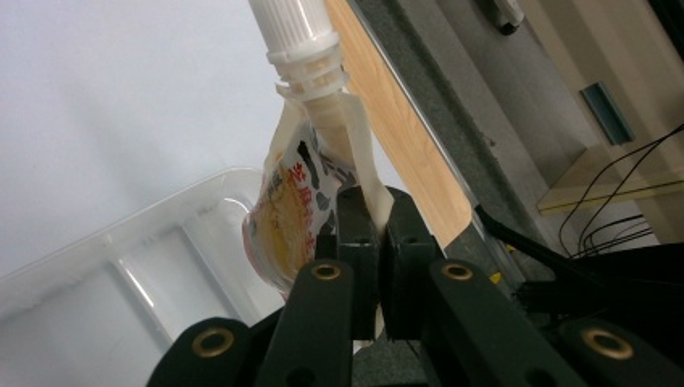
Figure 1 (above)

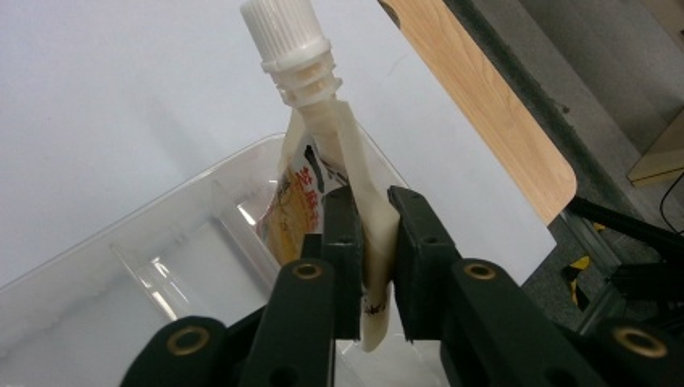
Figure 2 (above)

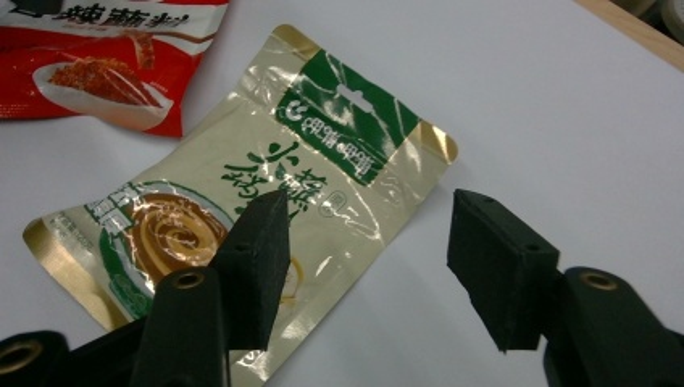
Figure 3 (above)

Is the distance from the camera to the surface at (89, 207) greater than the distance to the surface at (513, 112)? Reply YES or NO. NO
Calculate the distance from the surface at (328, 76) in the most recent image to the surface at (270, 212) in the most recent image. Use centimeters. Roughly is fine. I get 13 cm.
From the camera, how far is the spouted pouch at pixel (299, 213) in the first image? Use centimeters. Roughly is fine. Roughly 15 cm.
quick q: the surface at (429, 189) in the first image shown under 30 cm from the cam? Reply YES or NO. NO
